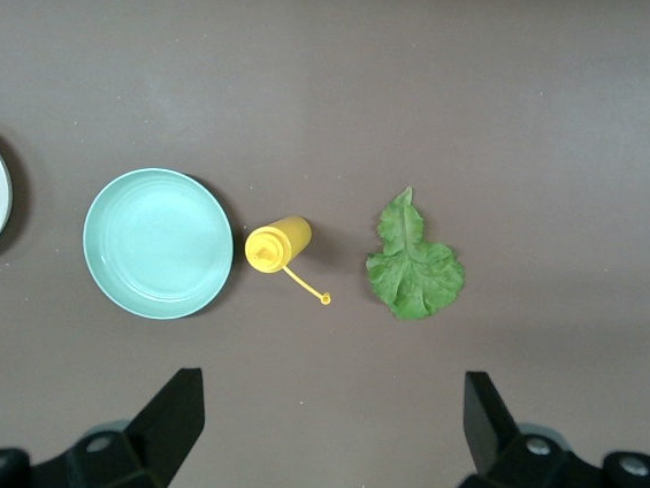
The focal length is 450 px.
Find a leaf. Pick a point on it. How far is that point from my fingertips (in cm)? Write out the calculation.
Where the fingertips would meet: pixel (338, 381), depth ~ 16.4 cm
Leaf: pixel (417, 275), depth ~ 57.9 cm
Forward = object depth - fingertip depth = 57.9 - 16.4 = 41.5 cm
Right of the fingertips ~ 7.5 cm
Down from the fingertips ~ 1.3 cm
Straight-line distance = sqrt(forward**2 + right**2 + down**2) = sqrt(41.5**2 + 7.5**2 + 1.3**2) = 42.2 cm
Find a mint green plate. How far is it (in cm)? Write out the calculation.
Pixel: (159, 246)
Edges: (103, 189), (212, 298)
Size in the image = sqrt((212 - 103)**2 + (298 - 189)**2) = 154 px
Actual size ~ 19.8 cm
Depth = focal length * actual size / size in the image = 450 * 19.8 / 154 = 57.9 cm
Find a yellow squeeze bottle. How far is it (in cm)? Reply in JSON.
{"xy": [276, 243], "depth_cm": 44.0}
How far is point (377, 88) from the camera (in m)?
0.566
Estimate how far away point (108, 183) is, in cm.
59.3
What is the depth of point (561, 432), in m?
0.608
